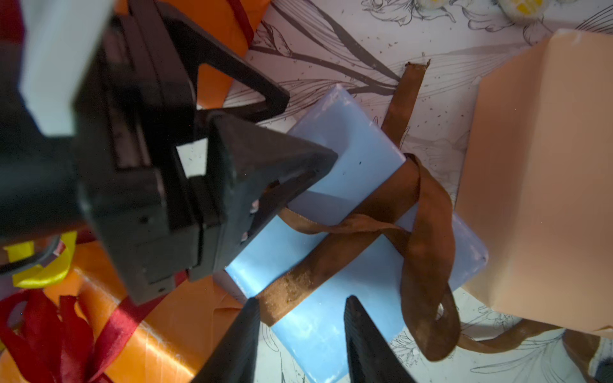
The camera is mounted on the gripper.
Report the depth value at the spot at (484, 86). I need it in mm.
approximately 184 millimeters
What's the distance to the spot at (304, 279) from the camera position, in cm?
approximately 13 centimeters
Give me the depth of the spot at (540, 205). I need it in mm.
approximately 132 millimeters
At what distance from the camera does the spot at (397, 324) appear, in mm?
approximately 126 millimeters
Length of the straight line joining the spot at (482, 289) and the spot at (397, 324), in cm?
approximately 7 centimeters
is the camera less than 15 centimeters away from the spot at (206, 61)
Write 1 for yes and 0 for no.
1
